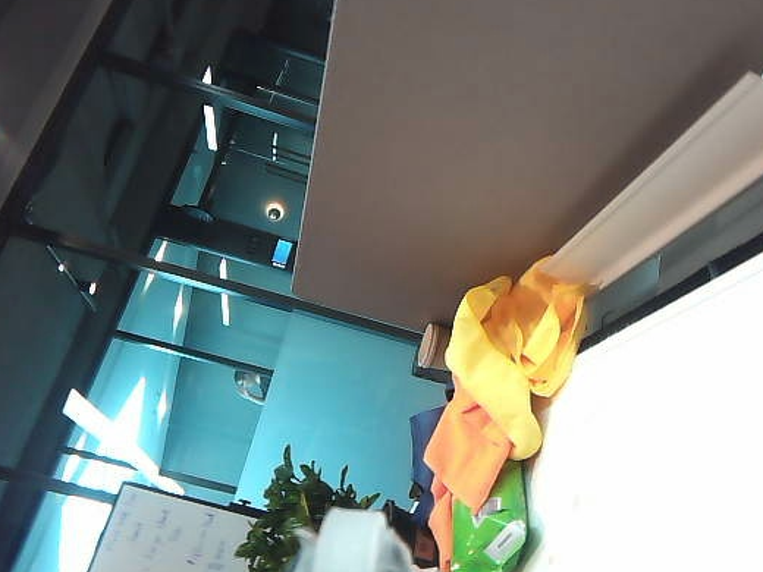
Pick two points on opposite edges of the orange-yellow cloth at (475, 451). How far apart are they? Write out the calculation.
True size ≈ 36.5 cm
Edge pixels: (441, 556), (540, 261)
Apparent size = √((540 − 441)² + (556 − 261)²) = 311 px
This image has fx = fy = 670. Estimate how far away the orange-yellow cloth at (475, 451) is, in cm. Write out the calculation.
Depth = focal length × true size ÷ apparent size = 670 × 36.5 ÷ 311 = 78.6 cm
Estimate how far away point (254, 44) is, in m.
5.061
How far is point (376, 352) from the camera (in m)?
3.151
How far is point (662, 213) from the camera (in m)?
0.613
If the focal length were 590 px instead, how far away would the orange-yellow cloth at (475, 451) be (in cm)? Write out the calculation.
Depth = focal length × true size ÷ apparent size = 590 × 36.5 ÷ 311 = 69.2 cm
